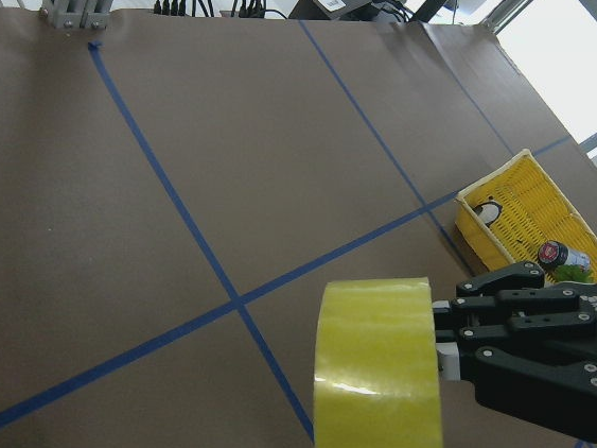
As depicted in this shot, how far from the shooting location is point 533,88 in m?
1.36

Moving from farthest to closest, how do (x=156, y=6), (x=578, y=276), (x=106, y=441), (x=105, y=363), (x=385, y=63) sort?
(x=385, y=63) → (x=578, y=276) → (x=156, y=6) → (x=105, y=363) → (x=106, y=441)

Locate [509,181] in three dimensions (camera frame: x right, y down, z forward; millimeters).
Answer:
(400, -82, 925)

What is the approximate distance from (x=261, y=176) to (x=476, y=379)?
1.357 feet

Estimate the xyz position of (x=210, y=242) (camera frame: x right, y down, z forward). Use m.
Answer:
(-0.094, 0.020, 0.529)

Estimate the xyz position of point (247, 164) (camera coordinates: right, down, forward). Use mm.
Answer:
(-64, -75, 616)

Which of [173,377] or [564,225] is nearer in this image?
[173,377]

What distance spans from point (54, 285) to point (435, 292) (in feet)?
1.57

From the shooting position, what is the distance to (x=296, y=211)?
2.034ft

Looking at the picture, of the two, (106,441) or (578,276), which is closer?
(106,441)

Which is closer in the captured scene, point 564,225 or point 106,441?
point 106,441

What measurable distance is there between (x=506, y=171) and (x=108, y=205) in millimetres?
665

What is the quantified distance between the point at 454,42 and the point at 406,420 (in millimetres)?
1179

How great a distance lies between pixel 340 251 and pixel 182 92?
0.28 meters

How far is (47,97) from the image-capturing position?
509 millimetres

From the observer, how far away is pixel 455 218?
31.91 inches

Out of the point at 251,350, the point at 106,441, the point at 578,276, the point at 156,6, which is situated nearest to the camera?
the point at 106,441

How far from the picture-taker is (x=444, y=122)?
0.97 m

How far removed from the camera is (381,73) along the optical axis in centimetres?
92.2

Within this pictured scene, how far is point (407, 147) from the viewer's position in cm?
84.3

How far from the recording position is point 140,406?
1.352ft

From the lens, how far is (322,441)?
21.3cm

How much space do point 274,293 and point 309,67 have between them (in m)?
0.42
